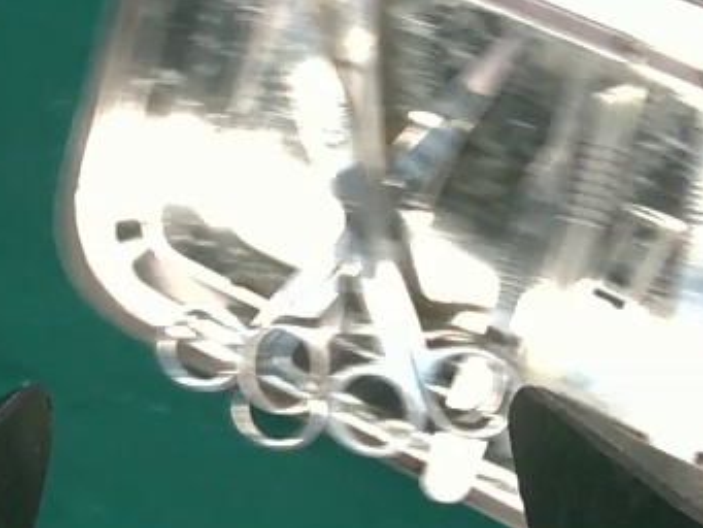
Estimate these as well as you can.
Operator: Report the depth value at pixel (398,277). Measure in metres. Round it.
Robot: Roughly 0.23m.
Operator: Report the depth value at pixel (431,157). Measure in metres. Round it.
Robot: Roughly 0.22m.
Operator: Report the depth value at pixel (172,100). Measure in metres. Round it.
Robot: Roughly 0.24m.
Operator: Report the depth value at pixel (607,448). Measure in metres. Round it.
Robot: Roughly 0.11m.
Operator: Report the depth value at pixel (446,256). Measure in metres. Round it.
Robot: Roughly 0.23m.
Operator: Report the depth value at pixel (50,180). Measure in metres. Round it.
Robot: Roughly 0.25m.
